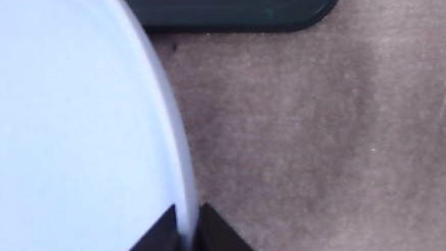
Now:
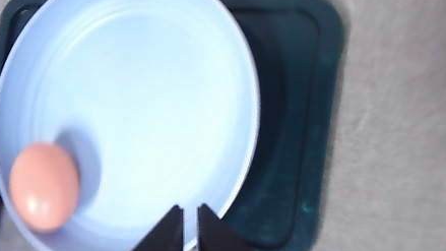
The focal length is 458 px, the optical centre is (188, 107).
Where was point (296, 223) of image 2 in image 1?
out of view
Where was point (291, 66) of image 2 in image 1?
out of view
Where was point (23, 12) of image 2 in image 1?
out of view
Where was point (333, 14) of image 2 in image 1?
out of view
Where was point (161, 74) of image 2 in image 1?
out of view
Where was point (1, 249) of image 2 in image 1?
out of view
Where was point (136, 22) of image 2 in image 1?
out of view
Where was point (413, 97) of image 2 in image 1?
out of view
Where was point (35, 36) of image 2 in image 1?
out of view
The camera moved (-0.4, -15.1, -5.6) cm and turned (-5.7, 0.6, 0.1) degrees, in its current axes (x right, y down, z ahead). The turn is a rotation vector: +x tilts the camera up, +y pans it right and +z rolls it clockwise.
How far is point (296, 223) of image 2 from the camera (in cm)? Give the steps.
Same point in image 1: out of view, so can't triangulate
Estimated depth ≈ 26.0 cm
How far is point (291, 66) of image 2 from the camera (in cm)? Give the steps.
Same point in image 1: out of view, so can't triangulate
Estimated depth ≈ 27.6 cm
